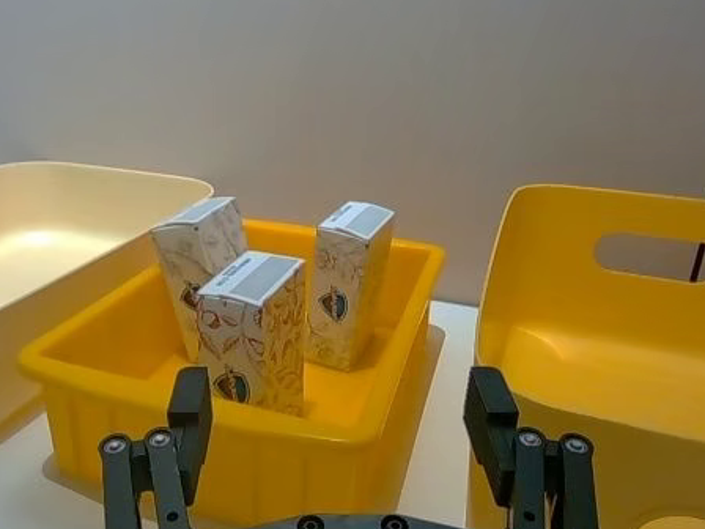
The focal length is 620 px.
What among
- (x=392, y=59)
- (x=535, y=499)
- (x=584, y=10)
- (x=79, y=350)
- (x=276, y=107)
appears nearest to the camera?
(x=535, y=499)

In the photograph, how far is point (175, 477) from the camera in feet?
0.457

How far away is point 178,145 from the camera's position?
56.9 cm

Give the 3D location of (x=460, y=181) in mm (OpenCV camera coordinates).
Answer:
(86, -66, 506)

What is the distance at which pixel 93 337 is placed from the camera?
331 millimetres

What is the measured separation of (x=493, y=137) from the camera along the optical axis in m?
0.486

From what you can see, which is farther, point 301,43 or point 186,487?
point 301,43

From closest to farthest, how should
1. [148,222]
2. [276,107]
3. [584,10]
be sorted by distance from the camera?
[584,10] < [276,107] < [148,222]

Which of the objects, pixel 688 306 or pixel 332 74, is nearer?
pixel 688 306

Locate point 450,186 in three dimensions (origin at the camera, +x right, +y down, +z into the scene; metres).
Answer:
(0.079, -0.063, 0.509)

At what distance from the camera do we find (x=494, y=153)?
490 mm

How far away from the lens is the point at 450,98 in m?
0.484

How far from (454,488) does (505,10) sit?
329mm

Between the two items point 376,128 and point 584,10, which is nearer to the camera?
point 584,10

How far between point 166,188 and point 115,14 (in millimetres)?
161

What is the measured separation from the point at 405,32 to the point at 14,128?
0.420 m

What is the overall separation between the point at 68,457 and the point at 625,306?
38.4cm

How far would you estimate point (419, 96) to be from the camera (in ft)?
1.607

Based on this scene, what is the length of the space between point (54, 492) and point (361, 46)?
37.8cm

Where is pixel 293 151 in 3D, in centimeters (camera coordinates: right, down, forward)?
(-5.2, -9.8, 53.7)

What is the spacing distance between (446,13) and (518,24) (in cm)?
5.3

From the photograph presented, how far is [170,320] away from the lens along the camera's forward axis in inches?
16.36

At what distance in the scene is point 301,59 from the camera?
1.659 feet
